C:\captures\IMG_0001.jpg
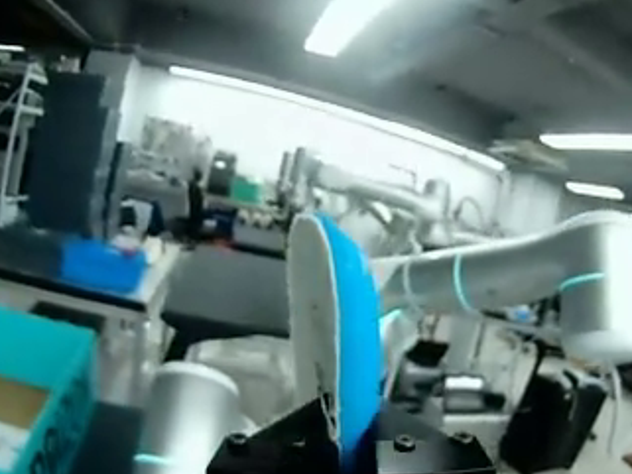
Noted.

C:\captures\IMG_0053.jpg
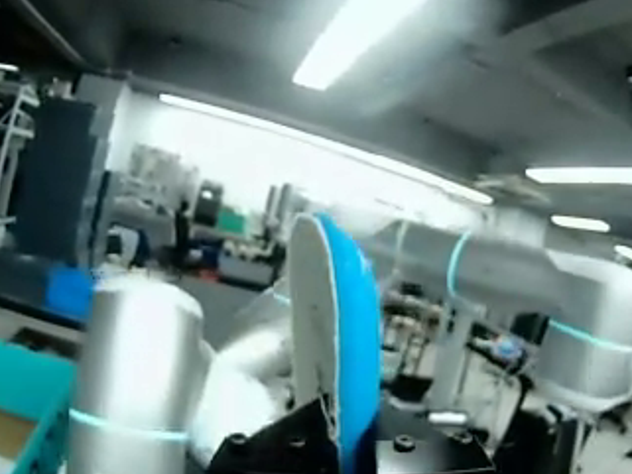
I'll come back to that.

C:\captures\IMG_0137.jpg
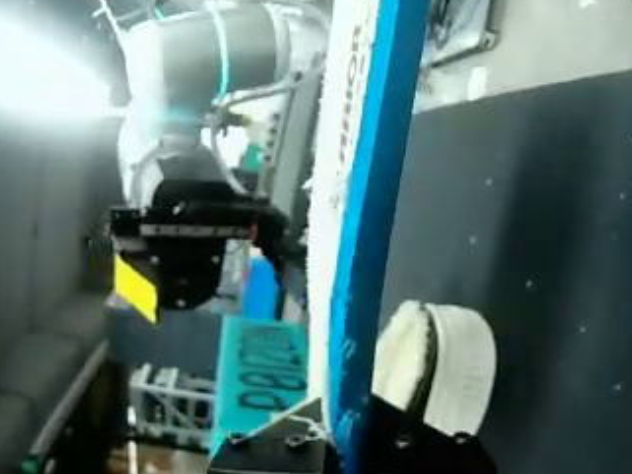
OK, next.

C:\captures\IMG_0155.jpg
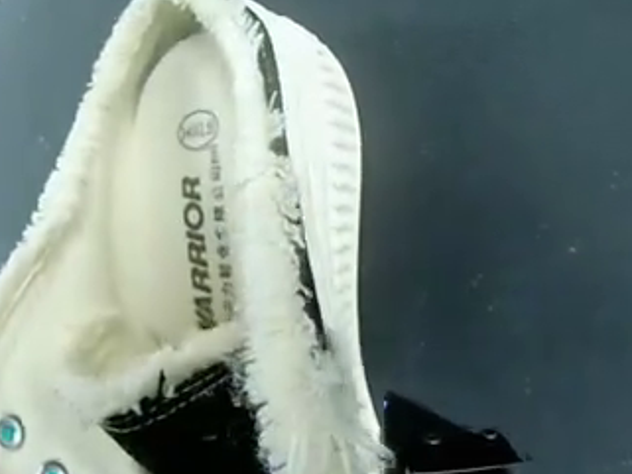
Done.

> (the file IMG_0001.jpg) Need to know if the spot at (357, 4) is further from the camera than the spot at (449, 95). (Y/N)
N
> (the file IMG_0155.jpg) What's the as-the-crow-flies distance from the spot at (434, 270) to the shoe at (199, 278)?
~0.07 m
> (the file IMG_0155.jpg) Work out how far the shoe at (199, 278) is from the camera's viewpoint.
~0.10 m
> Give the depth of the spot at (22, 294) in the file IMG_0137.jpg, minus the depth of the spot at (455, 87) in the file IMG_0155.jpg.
3.41 m
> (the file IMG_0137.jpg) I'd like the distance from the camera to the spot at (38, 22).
~2.41 m
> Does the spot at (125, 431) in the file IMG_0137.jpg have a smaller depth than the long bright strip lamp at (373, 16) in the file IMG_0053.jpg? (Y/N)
N
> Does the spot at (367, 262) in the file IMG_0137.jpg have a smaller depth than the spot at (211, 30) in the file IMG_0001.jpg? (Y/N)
Y
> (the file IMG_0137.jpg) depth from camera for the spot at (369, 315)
~0.08 m
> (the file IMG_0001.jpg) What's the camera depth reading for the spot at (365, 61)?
~4.44 m
